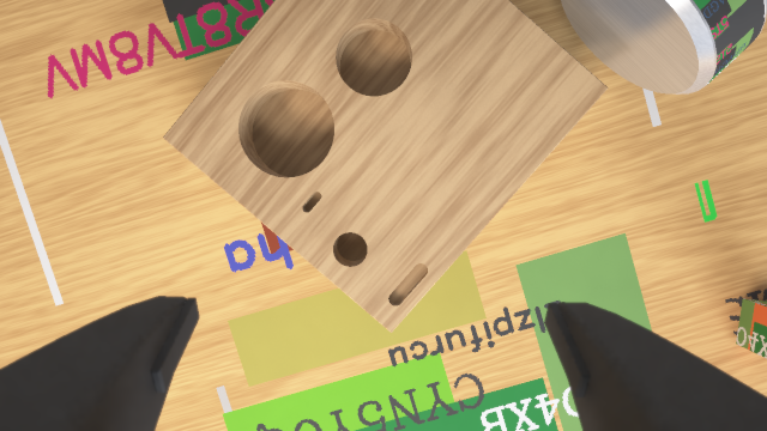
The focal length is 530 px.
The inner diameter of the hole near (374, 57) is 3 cm.
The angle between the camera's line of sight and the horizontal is 86 deg.
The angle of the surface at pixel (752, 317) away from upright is 0 deg.
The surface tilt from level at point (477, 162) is 0 deg.
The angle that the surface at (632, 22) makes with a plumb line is 0 deg.
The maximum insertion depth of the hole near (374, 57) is 2 cm.
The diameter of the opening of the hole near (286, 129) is 4 cm.
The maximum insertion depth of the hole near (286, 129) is 2 cm.
